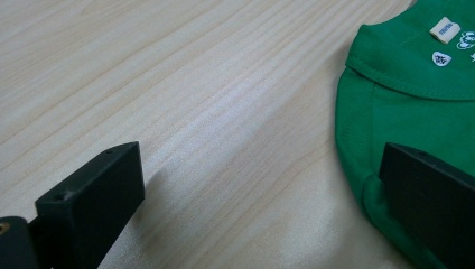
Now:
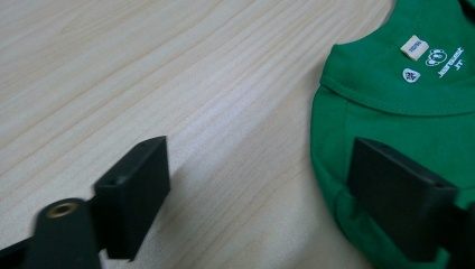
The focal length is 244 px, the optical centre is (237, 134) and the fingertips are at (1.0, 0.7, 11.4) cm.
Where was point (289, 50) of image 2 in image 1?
[312, 33]
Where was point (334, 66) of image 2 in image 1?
[361, 47]
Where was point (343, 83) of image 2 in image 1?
[370, 65]
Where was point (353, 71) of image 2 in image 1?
[381, 52]
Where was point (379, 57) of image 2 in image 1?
[407, 40]
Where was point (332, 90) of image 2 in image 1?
[358, 72]
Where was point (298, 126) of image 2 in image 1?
[322, 108]
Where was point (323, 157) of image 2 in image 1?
[349, 141]
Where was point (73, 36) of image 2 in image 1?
[92, 18]
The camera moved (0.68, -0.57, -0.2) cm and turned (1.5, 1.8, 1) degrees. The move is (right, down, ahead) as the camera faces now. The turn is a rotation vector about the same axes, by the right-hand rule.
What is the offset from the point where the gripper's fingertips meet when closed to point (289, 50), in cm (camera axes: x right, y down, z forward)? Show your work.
In image 1: (312, 33)
Lens distortion: small
With the camera's turn undone = (312, 33) rotated by (-1.5, -1.8, -1) degrees = (301, 40)
Shift in x = 301 - 289 = 12 px
Pixels from centre = 301 - 237 = 64 px
Depth = (focal length * move right - pixels from centre * move ahead) / shift = (244 * 0.68 - 64 * (-0.2)) / 12 = (165.92 - (-12.8)) / 12 = 178.72 / 12 = 14.9 cm
Right of the camera = (x - centre x) * depth / focal length = (289 - 237) * 14.9 / 244 = 3.2 cm
Down from the camera = (y - centre y) * depth / focal length = (50 - 134) * 14.9 / 244 = -5.1 cm
Offset = (right, down, depth) - fingertips = (3.2, -5.1, 14.9) - (1.0, 0.7, 11.4) = (2.2, -5.8, 3.5) cm
If I closed now, would that point be between the fingertips? no
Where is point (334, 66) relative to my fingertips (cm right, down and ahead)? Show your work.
In image 1: (361, 47)
Lens distortion: small
With the camera's turn undone = (361, 47) rotated by (-1.5, -1.8, -1) degrees = (349, 53)
Shift in x = 349 - 334 = 15 px
Pixels from centre = 349 - 237 = 112 px
Depth = (focal length * move right - pixels from centre * move ahead) / shift = (244 * 0.68 - 112 * (-0.2)) / 15 = (165.92 - (-22.4)) / 15 = 188.32 / 15 = 12.6 cm
Right of the camera = (x - centre x) * depth / focal length = (334 - 237) * 12.6 / 244 = 5.0 cm
Down from the camera = (y - centre y) * depth / focal length = (66 - 134) * 12.6 / 244 = -3.5 cm
Offset = (right, down, depth) - fingertips = (5.0, -3.5, 12.6) - (1.0, 0.7, 11.4) = (4.0, -4.2, 1.2) cm
If I closed now, would that point be between the fingertips? no
